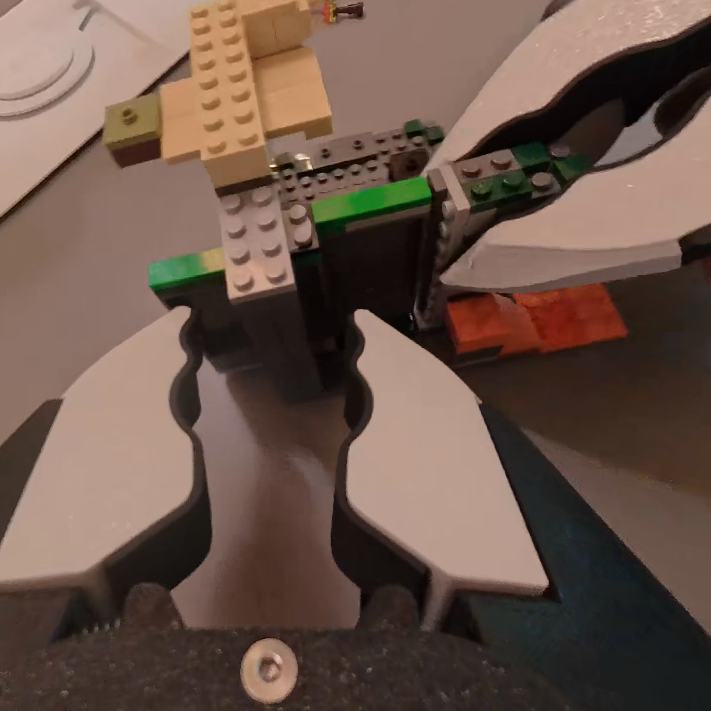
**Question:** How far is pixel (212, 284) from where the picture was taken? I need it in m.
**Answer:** Its depth is about 0.126 m.

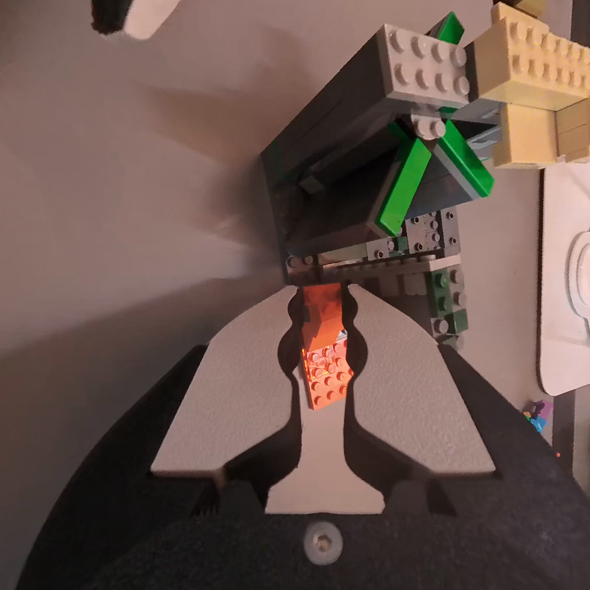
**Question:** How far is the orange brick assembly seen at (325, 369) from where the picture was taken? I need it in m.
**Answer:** Its depth is about 0.170 m.

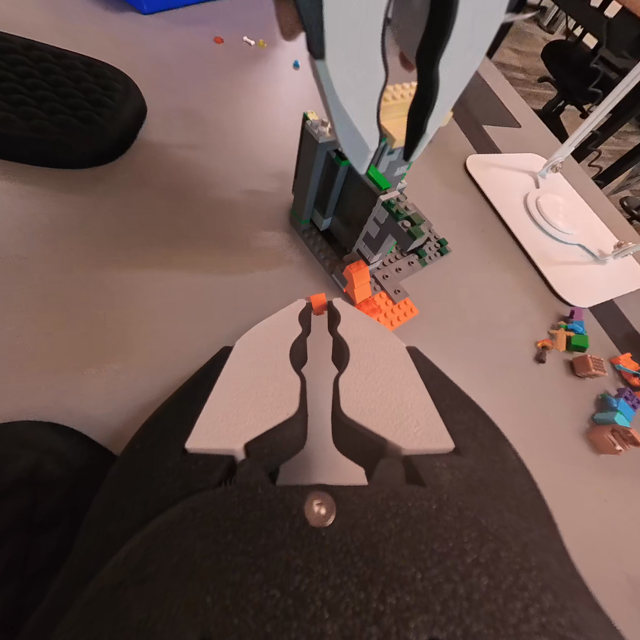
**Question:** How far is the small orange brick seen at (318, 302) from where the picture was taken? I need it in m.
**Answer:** Its depth is about 0.141 m.

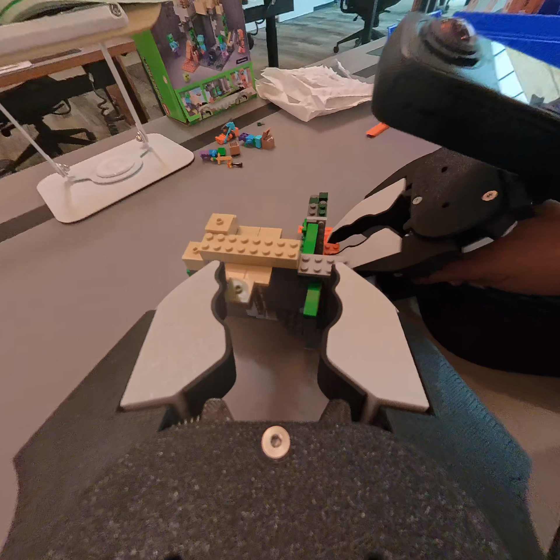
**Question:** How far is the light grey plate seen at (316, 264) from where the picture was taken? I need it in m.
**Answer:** Its depth is about 0.150 m.

